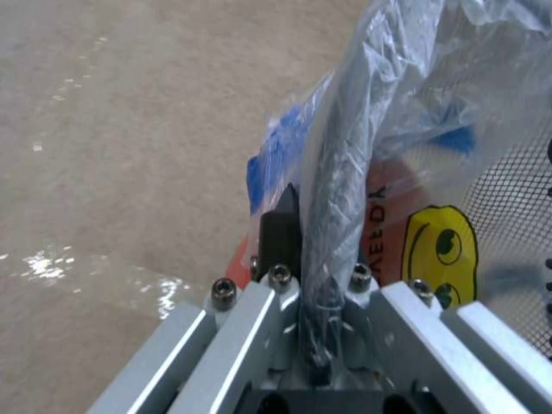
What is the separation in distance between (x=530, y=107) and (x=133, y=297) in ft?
1.26

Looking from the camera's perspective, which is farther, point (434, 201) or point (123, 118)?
point (123, 118)

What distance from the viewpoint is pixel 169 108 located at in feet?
1.48

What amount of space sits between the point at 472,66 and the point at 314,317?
0.12 metres

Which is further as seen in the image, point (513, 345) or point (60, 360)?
point (60, 360)

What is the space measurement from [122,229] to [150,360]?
0.34 metres

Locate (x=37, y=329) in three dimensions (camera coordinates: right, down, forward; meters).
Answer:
(-0.265, 0.103, 0.305)

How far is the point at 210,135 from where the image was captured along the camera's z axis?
17.68 inches

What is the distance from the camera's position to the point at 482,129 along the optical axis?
155 millimetres

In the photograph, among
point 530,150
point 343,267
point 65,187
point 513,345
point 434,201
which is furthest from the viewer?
point 65,187

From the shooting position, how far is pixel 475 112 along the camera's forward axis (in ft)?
0.48

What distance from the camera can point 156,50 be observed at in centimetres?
48.5

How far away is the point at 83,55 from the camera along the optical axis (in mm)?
445

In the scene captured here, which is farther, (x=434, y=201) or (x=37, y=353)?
(x=37, y=353)

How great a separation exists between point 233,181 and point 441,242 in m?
0.30

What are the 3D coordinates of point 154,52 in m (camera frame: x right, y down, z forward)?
(-0.212, -0.201, 0.483)

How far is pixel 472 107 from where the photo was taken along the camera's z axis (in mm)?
146

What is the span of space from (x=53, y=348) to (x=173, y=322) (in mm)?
327

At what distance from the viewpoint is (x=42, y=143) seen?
0.38 m

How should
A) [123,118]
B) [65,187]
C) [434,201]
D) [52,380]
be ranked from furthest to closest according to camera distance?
[123,118] > [65,187] > [52,380] > [434,201]

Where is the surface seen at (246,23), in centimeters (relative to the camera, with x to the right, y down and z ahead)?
(-6.1, -27.6, 56.5)

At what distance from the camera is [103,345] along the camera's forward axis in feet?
1.03

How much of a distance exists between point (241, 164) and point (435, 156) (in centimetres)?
31.2
